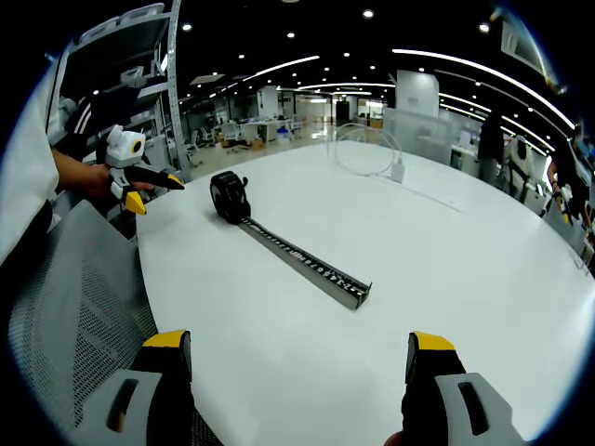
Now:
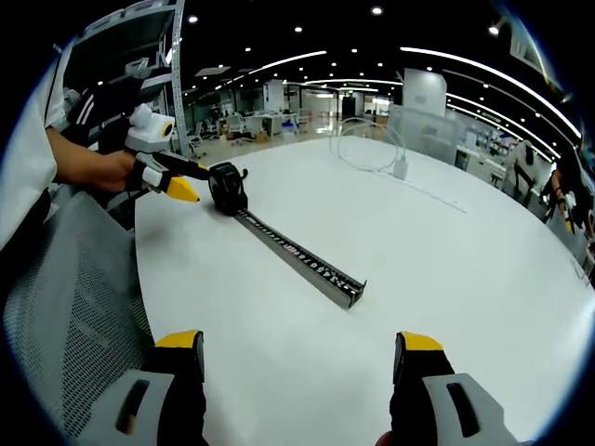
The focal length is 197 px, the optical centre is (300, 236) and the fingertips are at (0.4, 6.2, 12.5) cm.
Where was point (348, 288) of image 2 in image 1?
[354, 290]
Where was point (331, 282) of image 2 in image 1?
[338, 285]
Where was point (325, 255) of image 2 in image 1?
[330, 259]
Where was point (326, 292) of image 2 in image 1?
[333, 294]
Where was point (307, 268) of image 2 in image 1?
[313, 272]
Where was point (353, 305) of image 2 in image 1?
[360, 306]
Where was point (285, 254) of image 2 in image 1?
[291, 259]
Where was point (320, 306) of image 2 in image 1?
[324, 308]
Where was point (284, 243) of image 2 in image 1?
[290, 250]
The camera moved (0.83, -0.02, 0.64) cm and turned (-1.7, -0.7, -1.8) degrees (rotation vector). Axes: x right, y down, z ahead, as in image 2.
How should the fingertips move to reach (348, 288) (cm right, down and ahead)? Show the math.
In image 1: (354, 290)
Lens distortion: small
Without the rotation = (354, 290) rotated by (1.7, 0.7, 1.8) degrees = (355, 286)
Shift in x = 355 − 348 = 7 px, too small to triangulate
Estimated depth ≈ 18.8 cm
Right of the camera ≈ 4.8 cm
Down from the camera ≈ 5.2 cm
Offset = (right, down, depth) − fingertips = (4.8, 5.2, 18.8) − (0.4, 6.2, 12.5) = (4.4, -1.0, 6.3) cm
Between the fingers? no
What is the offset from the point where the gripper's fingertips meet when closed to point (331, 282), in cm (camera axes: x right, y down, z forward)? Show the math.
In image 1: (338, 285)
Lens distortion: small
Without the rotation = (338, 285) rotated by (1.7, 0.7, 1.8) degrees = (339, 280)
Shift in x = 339 − 331 = 8 px, too small to triangulate
Estimated depth ≈ 19.9 cm
Right of the camera = (x − centre x) × depth ÷ focal length = (331 − 300) × 19.9 ÷ 197 = 3.1 cm
Down from the camera = (y − centre y) × depth ÷ focal length = (282 − 236) × 19.9 ÷ 197 = 4.6 cm
Offset = (right, down, depth) − fingertips = (3.1, 4.6, 19.9) − (0.4, 6.2, 12.5) = (2.7, -1.6, 7.4) cm
Between the fingers? no
